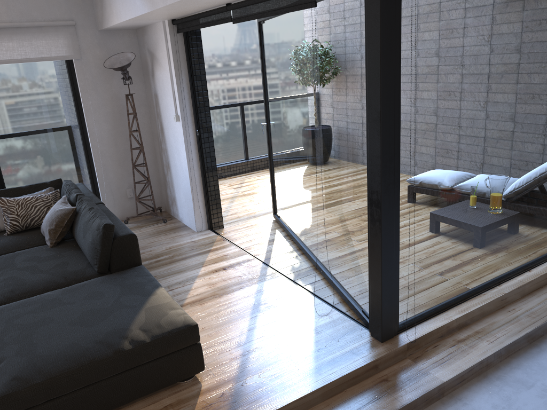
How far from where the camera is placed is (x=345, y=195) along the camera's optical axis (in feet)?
10.2

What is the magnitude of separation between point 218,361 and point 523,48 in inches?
106

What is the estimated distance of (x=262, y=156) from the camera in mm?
7536

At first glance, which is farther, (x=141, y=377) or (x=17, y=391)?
(x=141, y=377)

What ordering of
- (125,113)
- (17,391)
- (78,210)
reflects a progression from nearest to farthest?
(17,391) → (78,210) → (125,113)

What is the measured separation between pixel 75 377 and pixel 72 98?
356cm

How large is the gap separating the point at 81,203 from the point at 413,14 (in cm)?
283

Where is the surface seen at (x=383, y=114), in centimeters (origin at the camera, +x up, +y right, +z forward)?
(50, 56, 242)

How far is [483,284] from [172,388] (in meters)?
2.21

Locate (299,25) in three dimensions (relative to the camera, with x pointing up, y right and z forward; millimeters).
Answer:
(1371, 190, 3472)

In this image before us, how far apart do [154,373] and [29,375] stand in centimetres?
59

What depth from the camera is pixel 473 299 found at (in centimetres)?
322

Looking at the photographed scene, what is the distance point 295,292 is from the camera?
3512 mm

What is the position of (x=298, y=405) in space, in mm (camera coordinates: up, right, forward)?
(-1002, 131, 2454)

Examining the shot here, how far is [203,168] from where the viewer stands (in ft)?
15.7

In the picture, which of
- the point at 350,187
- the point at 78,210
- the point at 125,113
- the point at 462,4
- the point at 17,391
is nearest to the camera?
the point at 17,391

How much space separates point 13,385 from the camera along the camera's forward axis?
2163mm

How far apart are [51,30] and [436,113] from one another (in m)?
3.88

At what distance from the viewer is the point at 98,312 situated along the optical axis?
268 cm

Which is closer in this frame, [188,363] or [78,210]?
[188,363]

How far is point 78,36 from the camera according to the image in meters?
4.80

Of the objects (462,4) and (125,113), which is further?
(125,113)

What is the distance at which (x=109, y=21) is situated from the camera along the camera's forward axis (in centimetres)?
444
